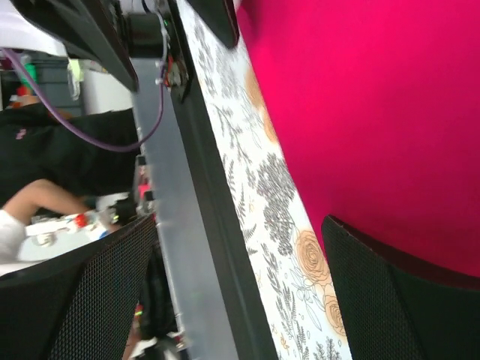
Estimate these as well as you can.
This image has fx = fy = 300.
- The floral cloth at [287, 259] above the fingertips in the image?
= no
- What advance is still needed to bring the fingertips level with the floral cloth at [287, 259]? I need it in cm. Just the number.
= 2.8
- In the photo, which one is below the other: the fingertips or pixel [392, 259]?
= pixel [392, 259]
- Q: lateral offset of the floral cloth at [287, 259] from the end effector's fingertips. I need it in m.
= right by 0.040
